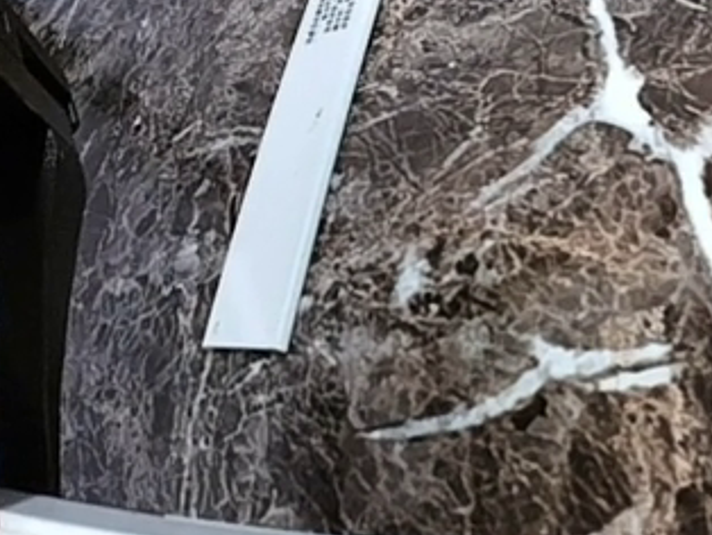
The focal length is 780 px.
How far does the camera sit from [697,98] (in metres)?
0.166

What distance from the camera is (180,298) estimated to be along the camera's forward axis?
22.8 cm

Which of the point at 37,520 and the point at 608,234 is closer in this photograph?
the point at 37,520

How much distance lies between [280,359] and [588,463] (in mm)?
85

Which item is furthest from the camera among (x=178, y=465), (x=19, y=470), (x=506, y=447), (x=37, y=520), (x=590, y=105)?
(x=178, y=465)

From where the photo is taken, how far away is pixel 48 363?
0.122m

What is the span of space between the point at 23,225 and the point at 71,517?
0.053 m

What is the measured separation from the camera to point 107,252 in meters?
0.258

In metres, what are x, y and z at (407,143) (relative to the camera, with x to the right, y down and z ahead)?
(0.013, -0.033, 0.206)

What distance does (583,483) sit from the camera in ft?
0.473

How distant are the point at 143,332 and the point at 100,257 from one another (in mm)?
44

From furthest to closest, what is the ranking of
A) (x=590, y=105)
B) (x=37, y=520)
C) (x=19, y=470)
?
(x=590, y=105) → (x=19, y=470) → (x=37, y=520)

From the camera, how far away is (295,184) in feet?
0.706

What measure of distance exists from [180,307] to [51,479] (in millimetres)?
111

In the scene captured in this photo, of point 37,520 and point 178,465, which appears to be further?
point 178,465

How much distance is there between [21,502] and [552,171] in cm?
13.4

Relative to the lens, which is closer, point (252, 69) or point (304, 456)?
point (304, 456)

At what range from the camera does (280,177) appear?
0.724 ft

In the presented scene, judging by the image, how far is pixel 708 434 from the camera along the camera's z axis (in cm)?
13.5

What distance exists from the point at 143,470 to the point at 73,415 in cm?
4.2

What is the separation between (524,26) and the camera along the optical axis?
0.668 feet

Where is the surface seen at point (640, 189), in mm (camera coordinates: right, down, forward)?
(63, -18, 164)

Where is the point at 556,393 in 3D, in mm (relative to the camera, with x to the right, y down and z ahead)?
(41, 26, 155)
